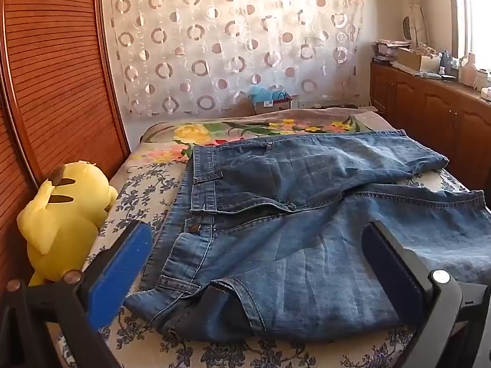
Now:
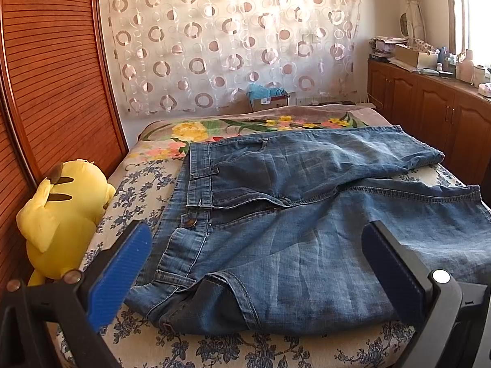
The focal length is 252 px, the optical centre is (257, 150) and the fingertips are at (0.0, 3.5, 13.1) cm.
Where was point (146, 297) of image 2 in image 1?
[150, 303]
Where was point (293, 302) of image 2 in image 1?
[299, 308]
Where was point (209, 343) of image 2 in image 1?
[214, 349]
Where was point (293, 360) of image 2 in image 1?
[299, 366]
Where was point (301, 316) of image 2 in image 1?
[307, 323]
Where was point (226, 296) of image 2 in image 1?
[232, 303]
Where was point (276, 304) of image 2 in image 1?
[282, 311]
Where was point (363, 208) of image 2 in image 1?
[368, 214]
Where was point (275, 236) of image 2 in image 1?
[280, 242]
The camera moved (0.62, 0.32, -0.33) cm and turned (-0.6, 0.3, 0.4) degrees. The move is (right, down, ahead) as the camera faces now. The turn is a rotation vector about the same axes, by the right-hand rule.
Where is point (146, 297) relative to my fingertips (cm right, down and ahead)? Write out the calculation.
Match in image 1: (150, 303)
Lens distortion: too large to triangulate
Estimated depth ≈ 22.8 cm
Right of the camera ≈ -12.6 cm
Down from the camera ≈ 16.6 cm
From the fingertips = (right, down, depth) − fingertips = (-12.6, 16.6, 22.8) − (0.0, 3.5, 13.1) = (-12.6, 13.1, 9.7) cm
Between the fingers? no
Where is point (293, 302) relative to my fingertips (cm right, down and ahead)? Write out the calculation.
Match in image 1: (299, 308)
Lens distortion: too large to triangulate
Estimated depth ≈ 20.8 cm
Right of the camera ≈ 3.4 cm
Down from the camera ≈ 14.5 cm
From the fingertips = (right, down, depth) − fingertips = (3.4, 14.5, 20.8) − (0.0, 3.5, 13.1) = (3.4, 11.0, 7.7) cm
Between the fingers? no
